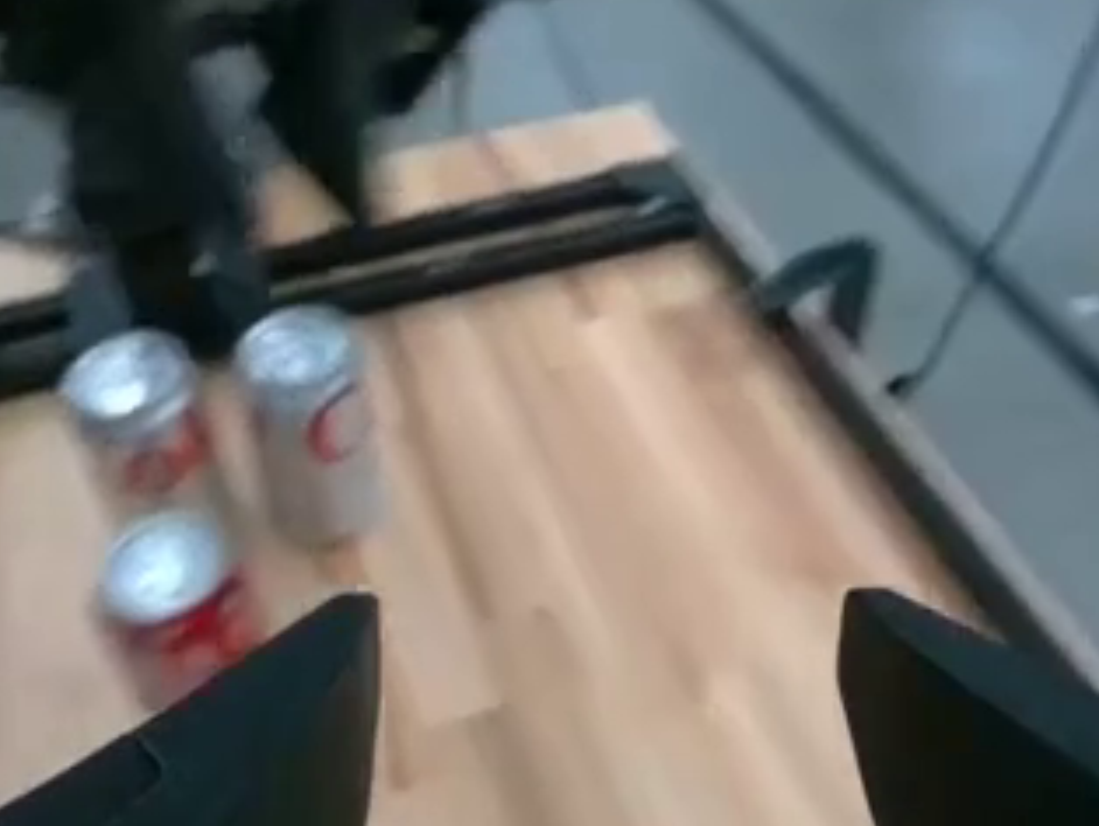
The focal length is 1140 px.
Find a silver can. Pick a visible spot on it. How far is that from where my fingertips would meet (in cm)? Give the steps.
Where the fingertips would meet: at (626, 632), depth ≈ 10.9 cm
Silver can: at (131, 379), depth ≈ 54.4 cm
Forward = object depth - fingertip depth = 54.4 - 10.9 = 43.5 cm
Right of the fingertips ≈ -19.5 cm
Down from the fingertips ≈ -4.7 cm
Straight-line distance = √(forward² + right² + down²) = √(43.5² + (-19.5)² + (-4.7)²) = 47.9 cm
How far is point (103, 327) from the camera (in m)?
0.716
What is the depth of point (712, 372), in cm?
72.2
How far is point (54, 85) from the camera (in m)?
0.295
